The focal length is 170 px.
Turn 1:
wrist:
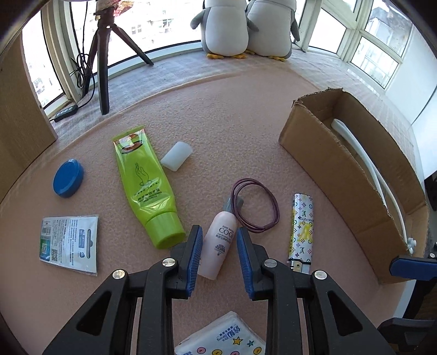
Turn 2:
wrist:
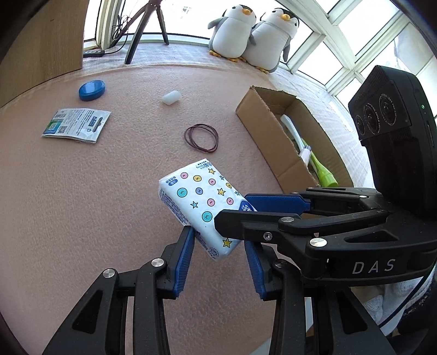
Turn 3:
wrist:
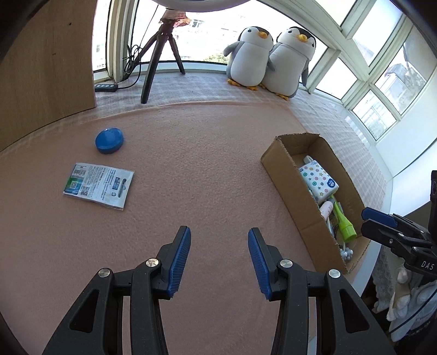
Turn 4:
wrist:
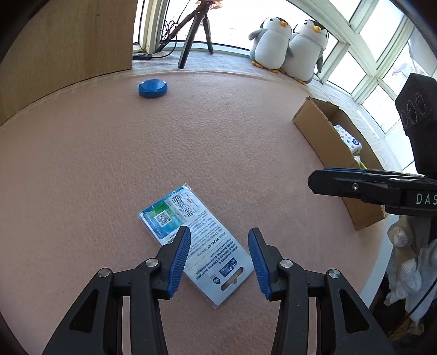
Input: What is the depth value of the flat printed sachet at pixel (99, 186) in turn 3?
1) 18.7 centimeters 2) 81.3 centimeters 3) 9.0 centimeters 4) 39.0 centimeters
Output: 1
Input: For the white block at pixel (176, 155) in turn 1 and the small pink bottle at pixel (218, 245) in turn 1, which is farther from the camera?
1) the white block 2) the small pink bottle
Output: 1
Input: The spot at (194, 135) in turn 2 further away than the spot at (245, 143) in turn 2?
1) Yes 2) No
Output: 2
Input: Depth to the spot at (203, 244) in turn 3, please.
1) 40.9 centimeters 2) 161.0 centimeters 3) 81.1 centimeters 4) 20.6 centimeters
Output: 4
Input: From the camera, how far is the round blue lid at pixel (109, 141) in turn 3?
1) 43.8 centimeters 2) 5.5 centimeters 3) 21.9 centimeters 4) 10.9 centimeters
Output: 3
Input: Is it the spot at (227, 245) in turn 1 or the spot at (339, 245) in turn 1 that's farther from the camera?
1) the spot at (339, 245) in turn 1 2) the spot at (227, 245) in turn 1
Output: 1
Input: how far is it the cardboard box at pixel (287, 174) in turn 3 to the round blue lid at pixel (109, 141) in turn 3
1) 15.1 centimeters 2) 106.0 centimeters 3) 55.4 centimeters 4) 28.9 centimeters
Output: 4
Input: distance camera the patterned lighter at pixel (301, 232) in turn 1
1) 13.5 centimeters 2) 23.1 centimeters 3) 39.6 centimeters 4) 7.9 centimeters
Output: 1
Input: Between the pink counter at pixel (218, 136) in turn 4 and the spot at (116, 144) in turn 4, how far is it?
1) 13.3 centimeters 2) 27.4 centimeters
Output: 1
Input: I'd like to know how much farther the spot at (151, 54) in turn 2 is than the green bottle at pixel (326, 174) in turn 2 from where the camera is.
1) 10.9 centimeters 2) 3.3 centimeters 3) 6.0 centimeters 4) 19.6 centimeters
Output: 3
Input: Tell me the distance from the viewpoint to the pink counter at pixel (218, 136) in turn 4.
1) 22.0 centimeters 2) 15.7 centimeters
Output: 1
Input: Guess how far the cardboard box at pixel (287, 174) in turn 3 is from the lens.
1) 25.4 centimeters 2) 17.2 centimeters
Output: 1
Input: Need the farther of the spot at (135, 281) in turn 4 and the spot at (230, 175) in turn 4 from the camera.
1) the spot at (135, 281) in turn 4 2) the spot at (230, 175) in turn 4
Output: 2
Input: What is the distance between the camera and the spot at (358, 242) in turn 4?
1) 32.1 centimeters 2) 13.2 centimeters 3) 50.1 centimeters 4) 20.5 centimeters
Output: 4
